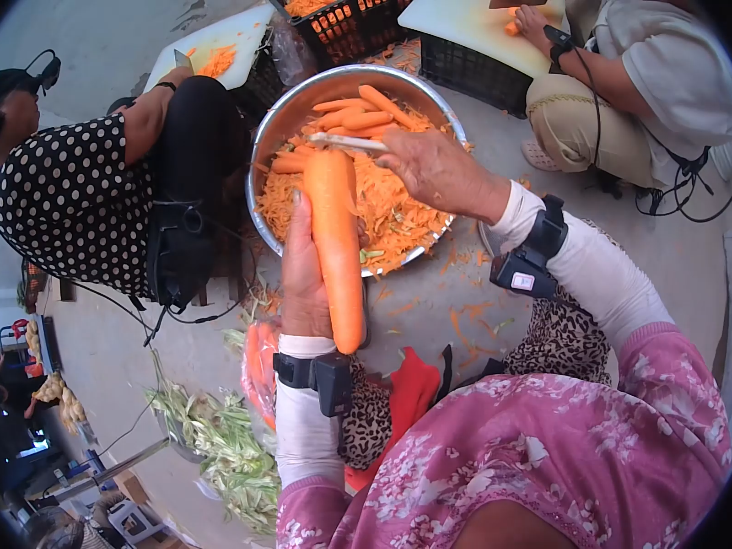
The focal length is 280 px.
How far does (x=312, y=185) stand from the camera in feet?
0.872

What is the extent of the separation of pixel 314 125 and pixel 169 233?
20.20 inches

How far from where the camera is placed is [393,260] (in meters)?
0.591

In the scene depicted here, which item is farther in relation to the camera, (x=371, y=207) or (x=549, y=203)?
(x=371, y=207)

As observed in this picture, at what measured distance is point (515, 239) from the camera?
24.1cm

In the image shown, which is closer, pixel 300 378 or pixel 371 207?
pixel 300 378

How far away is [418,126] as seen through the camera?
66.0cm

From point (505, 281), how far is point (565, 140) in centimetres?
34.1

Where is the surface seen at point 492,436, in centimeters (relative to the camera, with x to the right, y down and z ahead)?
(12.6, 16.0, 22.5)

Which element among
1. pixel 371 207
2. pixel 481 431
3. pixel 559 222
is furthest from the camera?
pixel 371 207

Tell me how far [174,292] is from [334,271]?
0.461 m

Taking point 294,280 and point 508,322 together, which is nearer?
point 294,280

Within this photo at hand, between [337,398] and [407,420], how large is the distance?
0.639 ft

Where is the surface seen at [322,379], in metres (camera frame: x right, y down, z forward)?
(-0.042, 0.103, 0.260)

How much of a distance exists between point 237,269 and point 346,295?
2.175 feet

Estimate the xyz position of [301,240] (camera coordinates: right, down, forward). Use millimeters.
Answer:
(-61, -33, 261)

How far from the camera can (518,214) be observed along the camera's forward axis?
22.4 centimetres

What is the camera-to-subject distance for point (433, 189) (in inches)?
9.66

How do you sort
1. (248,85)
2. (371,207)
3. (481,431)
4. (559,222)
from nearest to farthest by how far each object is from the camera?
(559,222) → (481,431) → (371,207) → (248,85)

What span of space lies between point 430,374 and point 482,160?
57.6cm

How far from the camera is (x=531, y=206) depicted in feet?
0.732

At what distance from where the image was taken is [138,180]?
393 millimetres

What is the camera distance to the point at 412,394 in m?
0.446
